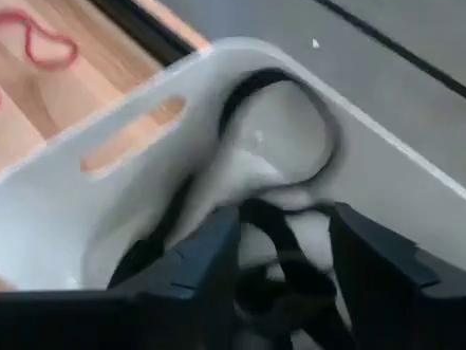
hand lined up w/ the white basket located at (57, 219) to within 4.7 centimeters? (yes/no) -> no
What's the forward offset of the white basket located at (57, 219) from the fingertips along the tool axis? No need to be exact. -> 1 inch
